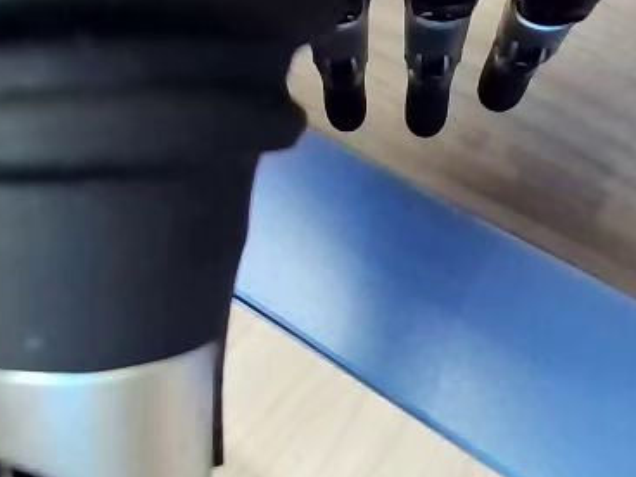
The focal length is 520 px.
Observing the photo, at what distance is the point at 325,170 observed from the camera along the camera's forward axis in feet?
0.54

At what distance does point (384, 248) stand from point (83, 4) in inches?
4.44

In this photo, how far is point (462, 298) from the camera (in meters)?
0.14

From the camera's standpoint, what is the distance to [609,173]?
224mm

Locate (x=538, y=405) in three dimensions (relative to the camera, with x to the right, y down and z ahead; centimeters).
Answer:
(5.7, 4.3, 13.1)

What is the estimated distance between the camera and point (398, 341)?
13.9 cm

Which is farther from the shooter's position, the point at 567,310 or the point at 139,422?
the point at 567,310

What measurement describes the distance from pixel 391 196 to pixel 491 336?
0.05 m

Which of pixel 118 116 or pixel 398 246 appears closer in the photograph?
pixel 118 116

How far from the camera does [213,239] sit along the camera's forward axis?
0.07 metres

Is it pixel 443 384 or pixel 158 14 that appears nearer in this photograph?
pixel 158 14

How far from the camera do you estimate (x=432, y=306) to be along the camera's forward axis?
0.460 ft

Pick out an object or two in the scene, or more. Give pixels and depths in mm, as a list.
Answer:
- blue folder (569, 396): 129 mm

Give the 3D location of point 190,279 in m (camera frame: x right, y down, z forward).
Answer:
(-0.015, 0.005, 0.063)

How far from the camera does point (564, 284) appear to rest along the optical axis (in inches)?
5.24

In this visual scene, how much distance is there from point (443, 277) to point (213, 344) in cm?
8.8

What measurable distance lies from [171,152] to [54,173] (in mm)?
12

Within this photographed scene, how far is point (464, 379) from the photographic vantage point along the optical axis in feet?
0.45
